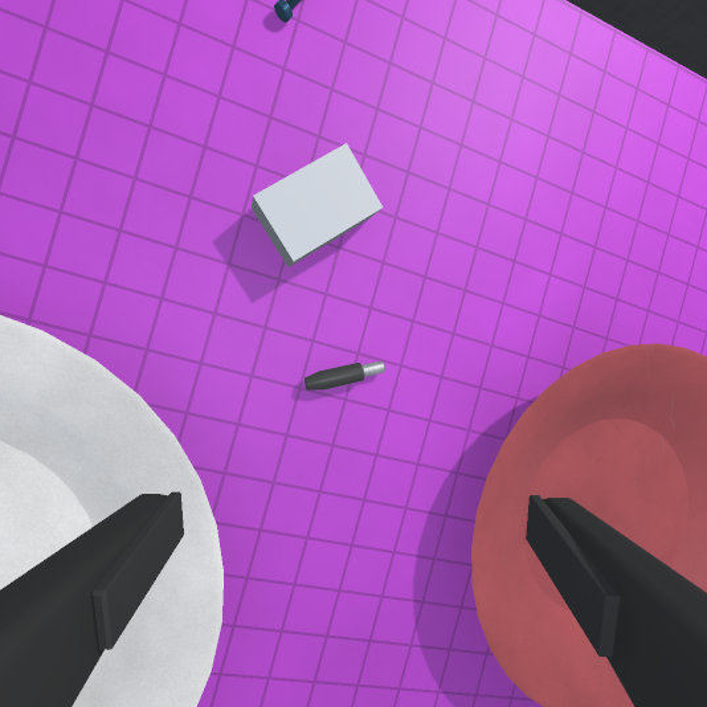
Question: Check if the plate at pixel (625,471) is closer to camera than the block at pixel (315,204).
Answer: no

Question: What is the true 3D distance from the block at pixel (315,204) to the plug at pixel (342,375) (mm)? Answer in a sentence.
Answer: The plug at pixel (342,375) lies at a distance from the block at pixel (315,204) of about 71 mm.

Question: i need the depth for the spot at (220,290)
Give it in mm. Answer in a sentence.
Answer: Along the camera's viewing axis, the spot at (220,290) is 186 mm out.

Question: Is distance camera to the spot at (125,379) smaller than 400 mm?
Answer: yes

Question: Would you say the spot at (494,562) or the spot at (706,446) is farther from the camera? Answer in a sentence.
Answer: As for the spot at (494,562) and the spot at (706,446), the farther away is the spot at (706,446).

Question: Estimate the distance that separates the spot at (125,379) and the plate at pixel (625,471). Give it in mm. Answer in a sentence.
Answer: The segment joining the spot at (125,379) and the plate at pixel (625,471) has a length of 251 mm.

